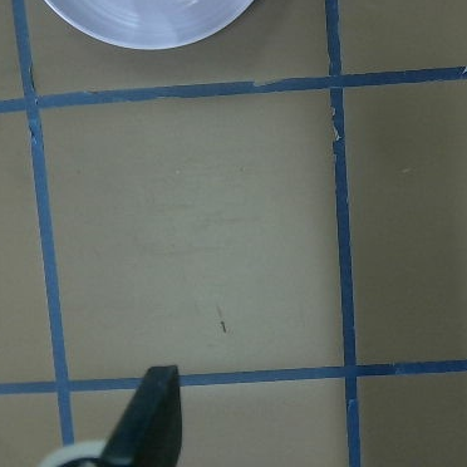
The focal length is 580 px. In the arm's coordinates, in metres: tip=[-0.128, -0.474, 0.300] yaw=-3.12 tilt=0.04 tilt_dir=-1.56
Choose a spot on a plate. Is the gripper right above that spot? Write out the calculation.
Plate: at (131, 9)
Where the gripper would land: (327, 211)
Offset right in the image ~ -0.147 m
Offset up in the image ~ 0.161 m
Image right, in the arm's axes = (cos(yaw), sin(yaw)) = (cos(-3.12), sin(-3.12)) = (-1.000, -0.022)
Image up, in the arm's axes = (-sin(yaw), cos(yaw)) = (0.022, -1.000)
Move = offset right * image right + offset up * image up = -0.147 * (-1.000, -0.022) + 0.161 * (0.022, -1.000) = (0.151, -0.158) m
Goal = tip + move = (-0.128, -0.474) + (0.151, -0.158) = (0.023, -0.632) m
Length of the move = sqrt(0.151**2 + (-0.158)**2) = 0.219 m
Lined up (within 0.02 m)? 0.219 >= 0.02, so no
